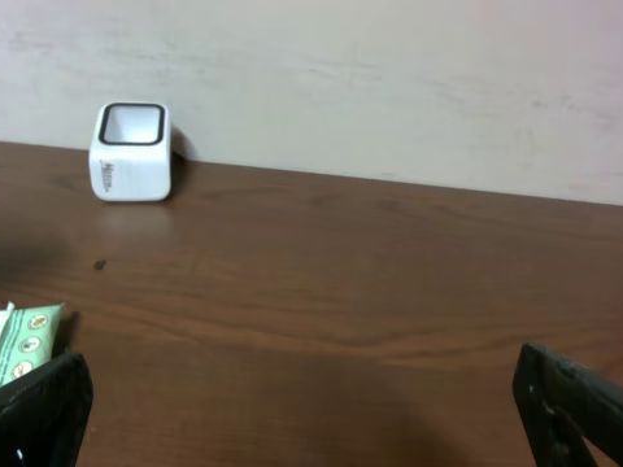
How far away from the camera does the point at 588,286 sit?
44.1cm

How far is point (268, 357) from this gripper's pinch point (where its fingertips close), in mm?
227

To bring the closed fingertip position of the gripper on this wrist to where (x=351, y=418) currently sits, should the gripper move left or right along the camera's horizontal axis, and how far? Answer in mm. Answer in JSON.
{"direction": "right", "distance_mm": 30}

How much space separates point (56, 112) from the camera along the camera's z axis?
583mm

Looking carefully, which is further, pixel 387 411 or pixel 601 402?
pixel 387 411

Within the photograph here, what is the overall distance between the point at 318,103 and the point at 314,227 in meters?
0.188

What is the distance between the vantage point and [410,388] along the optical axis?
303 mm

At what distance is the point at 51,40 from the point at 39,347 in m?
0.455

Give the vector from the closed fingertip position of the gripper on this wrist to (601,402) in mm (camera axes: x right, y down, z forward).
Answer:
(52, -6, -23)

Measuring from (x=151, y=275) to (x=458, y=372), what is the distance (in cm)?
27.1

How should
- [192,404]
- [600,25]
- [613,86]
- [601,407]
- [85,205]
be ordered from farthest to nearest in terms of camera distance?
[613,86], [600,25], [85,205], [192,404], [601,407]

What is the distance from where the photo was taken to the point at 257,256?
42.2cm

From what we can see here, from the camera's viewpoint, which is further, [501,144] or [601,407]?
[501,144]

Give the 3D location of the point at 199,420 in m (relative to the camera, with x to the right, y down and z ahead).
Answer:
(-0.071, 0.118, 0.262)

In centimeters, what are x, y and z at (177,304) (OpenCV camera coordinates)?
(-11.3, 5.9, 35.0)

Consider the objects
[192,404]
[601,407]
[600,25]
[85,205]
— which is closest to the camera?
[601,407]

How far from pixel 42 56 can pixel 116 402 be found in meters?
0.504

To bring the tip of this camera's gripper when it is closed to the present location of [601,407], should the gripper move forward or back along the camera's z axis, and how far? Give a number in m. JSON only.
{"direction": "back", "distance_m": 0.024}

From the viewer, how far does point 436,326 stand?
36.3 cm

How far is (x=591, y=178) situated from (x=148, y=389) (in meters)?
0.635

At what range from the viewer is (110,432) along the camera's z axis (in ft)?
0.816

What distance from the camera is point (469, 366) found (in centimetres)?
32.8

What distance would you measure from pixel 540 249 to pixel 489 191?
15.2 centimetres

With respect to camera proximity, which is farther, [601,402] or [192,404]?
[192,404]

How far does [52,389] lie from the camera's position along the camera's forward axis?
0.258ft

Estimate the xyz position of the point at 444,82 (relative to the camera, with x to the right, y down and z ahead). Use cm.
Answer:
(17.1, -19.5, 54.8)

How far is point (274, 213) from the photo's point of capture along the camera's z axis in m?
0.503
